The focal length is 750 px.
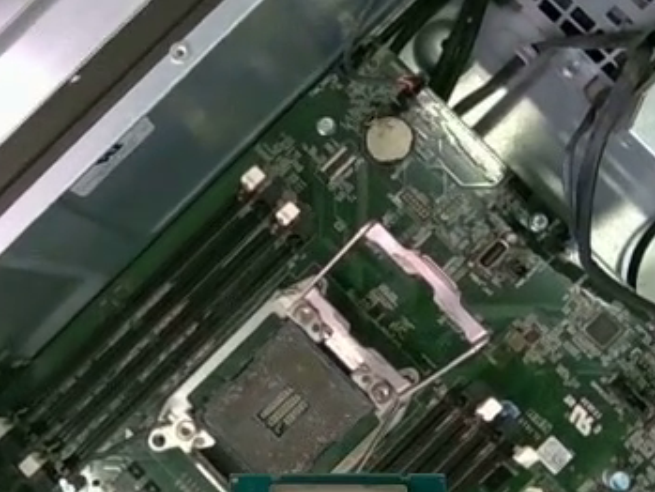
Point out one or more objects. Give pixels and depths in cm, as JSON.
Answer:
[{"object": "cpu cover", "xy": [430, 271], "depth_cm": 31.6}]

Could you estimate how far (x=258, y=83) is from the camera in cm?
26.9

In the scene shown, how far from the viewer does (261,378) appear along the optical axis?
313 mm

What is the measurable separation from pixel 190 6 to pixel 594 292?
223mm

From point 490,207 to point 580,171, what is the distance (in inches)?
2.17

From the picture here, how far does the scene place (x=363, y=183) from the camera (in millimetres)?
325

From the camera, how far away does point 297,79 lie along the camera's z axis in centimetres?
30.7

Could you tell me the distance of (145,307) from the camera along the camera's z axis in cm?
31.6

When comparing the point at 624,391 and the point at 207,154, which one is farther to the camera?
the point at 624,391

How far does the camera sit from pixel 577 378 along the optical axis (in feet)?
1.054

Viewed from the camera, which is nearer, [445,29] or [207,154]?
[207,154]

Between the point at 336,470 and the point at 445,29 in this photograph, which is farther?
the point at 445,29

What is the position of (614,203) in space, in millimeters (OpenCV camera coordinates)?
(130, -19, 343)

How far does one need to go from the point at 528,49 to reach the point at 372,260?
12.1cm

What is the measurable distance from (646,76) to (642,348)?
0.120m

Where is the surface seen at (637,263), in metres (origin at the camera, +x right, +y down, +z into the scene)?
(0.135, 0.008, 0.329)

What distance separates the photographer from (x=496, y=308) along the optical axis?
1.059ft

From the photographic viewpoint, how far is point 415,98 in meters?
0.329
